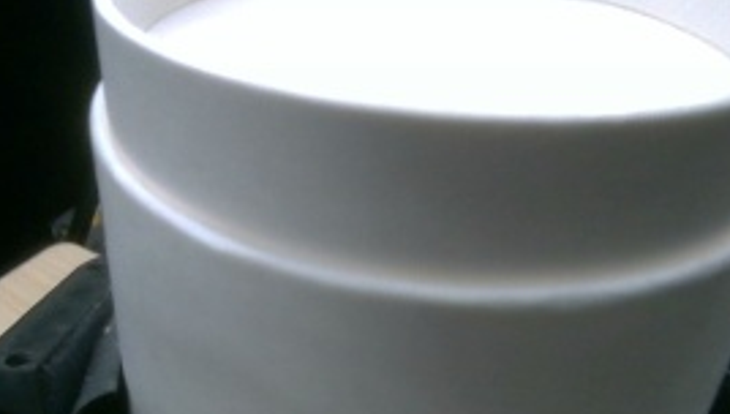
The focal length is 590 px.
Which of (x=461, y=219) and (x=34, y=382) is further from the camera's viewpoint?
(x=34, y=382)

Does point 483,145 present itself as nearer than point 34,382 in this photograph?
Yes

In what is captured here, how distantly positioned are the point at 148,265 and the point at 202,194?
0.034 ft

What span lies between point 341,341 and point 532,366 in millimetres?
15

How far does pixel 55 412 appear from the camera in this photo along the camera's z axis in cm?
6.3

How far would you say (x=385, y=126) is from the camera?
0.038 m

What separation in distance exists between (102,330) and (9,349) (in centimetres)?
1.2

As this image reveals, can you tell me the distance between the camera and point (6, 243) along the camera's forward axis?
84.3 centimetres

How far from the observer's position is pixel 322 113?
1.50 inches

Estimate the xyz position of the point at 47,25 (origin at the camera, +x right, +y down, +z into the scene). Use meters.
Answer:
(-0.452, -0.258, 0.825)

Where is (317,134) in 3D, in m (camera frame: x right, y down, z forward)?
(-0.003, -0.005, 0.039)

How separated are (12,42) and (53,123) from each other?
0.431 ft

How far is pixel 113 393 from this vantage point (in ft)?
0.222

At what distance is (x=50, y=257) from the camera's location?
0.665 meters

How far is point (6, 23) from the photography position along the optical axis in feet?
2.518

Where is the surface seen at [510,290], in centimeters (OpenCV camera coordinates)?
(1.0, 0.6, 4.3)

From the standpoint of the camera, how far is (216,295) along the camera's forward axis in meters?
0.046

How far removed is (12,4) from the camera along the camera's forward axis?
2.521 ft

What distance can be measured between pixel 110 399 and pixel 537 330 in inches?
2.02
